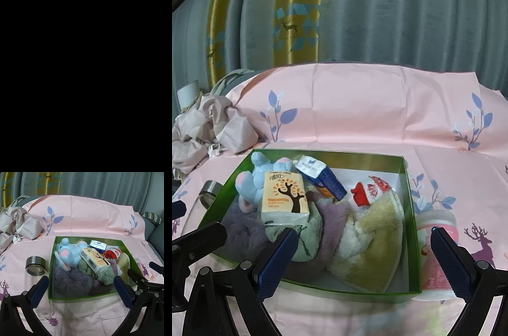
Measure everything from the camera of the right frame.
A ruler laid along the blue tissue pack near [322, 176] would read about 8.7 centimetres.
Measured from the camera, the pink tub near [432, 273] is 14.9 centimetres away.
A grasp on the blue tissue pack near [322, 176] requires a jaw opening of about 3.1 centimetres.
